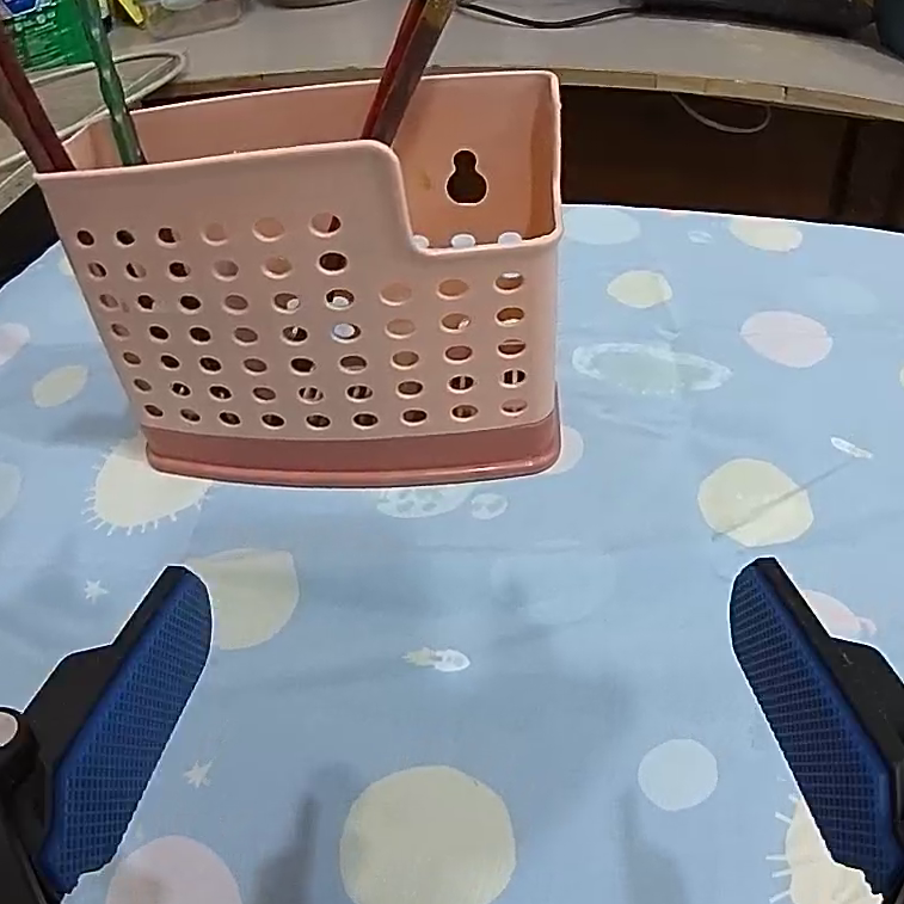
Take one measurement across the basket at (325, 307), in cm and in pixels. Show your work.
Actual size ≈ 15.9 cm
Opposite edges: (295, 88), (326, 485)
Size in the image = √((326 − 295)² + (485 − 88)²) = 398 px
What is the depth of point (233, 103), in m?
0.262
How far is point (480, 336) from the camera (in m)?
0.259
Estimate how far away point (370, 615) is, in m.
0.251
